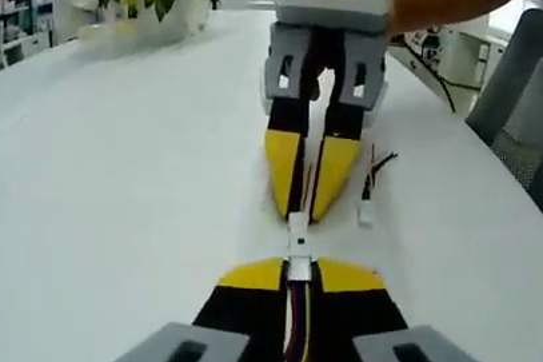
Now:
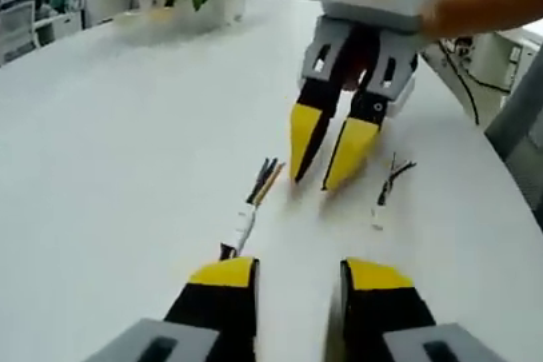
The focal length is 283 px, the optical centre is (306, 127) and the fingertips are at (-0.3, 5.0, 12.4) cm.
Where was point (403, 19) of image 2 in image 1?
[372, 19]
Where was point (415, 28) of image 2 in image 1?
[383, 28]
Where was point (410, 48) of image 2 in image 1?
[378, 50]
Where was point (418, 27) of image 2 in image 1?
[385, 26]
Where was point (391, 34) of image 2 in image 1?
[357, 36]
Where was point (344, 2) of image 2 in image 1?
[307, 5]
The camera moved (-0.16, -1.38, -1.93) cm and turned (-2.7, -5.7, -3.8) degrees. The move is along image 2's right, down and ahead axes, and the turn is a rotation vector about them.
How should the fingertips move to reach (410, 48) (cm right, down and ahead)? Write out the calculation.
Match in image 1: (378, 50)
Lens distortion: small
Corrected for the turn = (378, 50) rotated by (2.7, 5.7, 3.8) degrees = (416, 39)
Shift in y = 39 - 48 = -9 px, too small to triangulate
Estimated depth ≈ 19.1 cm
Right of the camera ≈ 7.6 cm
Down from the camera ≈ -5.8 cm
Offset = (right, down, depth) - fingertips = (7.6, -5.8, 19.1) - (-0.3, 5.0, 12.4) = (7.9, -10.8, 6.7) cm
Would the fingertips close on that exact spot? no
